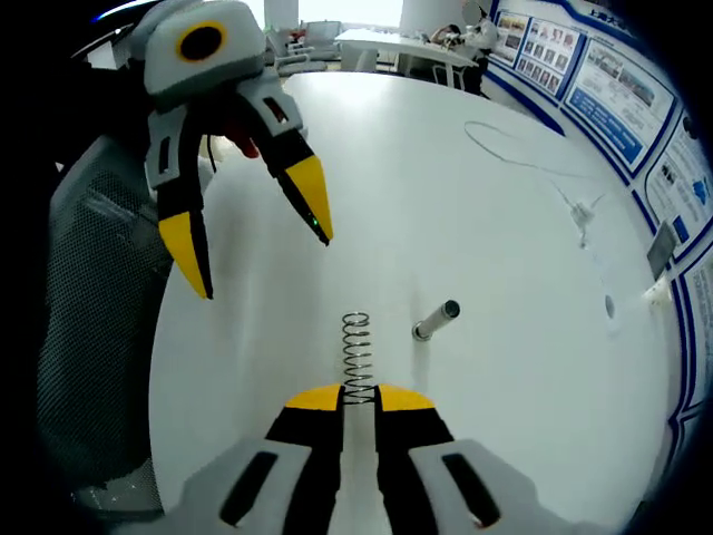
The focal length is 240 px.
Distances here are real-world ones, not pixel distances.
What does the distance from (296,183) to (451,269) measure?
15.7 cm

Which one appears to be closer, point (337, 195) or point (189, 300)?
point (189, 300)

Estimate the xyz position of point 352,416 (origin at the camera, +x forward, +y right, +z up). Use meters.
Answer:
(0.147, -0.006, -0.101)

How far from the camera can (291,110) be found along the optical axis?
0.372 feet

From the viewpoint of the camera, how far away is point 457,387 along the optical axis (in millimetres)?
161

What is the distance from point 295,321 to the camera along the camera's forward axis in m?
0.176

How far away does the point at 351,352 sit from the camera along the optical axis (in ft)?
0.552

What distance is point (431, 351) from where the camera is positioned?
173mm

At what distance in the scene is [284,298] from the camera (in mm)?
184

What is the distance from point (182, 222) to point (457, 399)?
8.66 inches

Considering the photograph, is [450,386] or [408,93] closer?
[450,386]

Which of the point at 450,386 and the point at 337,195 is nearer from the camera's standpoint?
the point at 450,386

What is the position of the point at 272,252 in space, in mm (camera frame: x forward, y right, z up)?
(202, -80, 21)

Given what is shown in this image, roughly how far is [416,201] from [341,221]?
0.087 m

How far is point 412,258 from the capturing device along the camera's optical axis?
0.210 m

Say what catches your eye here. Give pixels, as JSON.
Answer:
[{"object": "spring", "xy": [357, 354]}]

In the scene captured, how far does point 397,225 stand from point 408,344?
0.375 ft

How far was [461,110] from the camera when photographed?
40.4 centimetres
